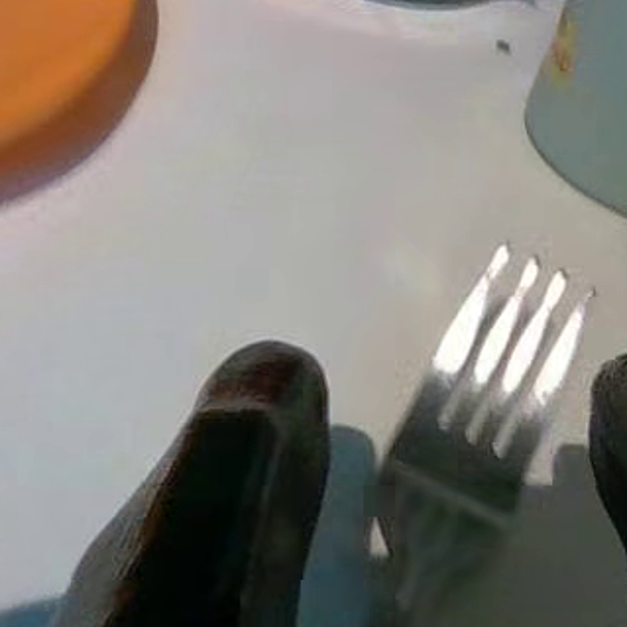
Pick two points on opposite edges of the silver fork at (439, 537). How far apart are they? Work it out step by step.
Real size ≈ 2.0 cm
Edge pixels: (378, 513), (483, 555)
Apparent size = √((483 - 378)² + (555 - 513)²) = 113 px
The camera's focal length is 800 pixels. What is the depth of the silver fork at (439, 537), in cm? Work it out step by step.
Distance = focal length × real size / apparent size = 800 × 2.0 / 113 = 14.2 cm
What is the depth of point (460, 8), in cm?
28.8
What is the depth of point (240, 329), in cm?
16.0
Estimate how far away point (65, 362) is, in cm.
14.5
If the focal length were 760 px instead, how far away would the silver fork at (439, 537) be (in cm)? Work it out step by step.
Distance = focal length × real size / apparent size = 760 × 2.0 / 113 = 13.5 cm
